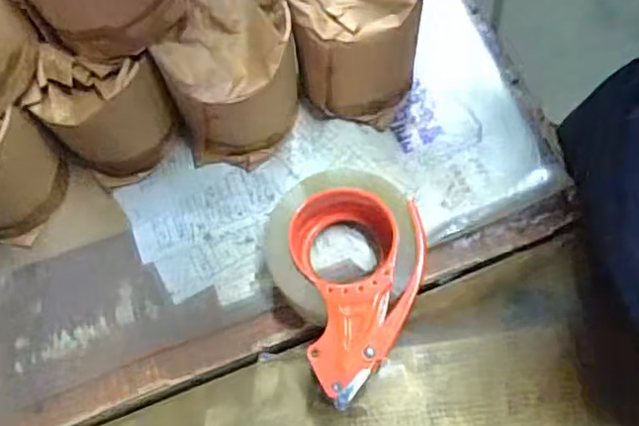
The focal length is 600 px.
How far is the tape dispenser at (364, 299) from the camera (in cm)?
45.7
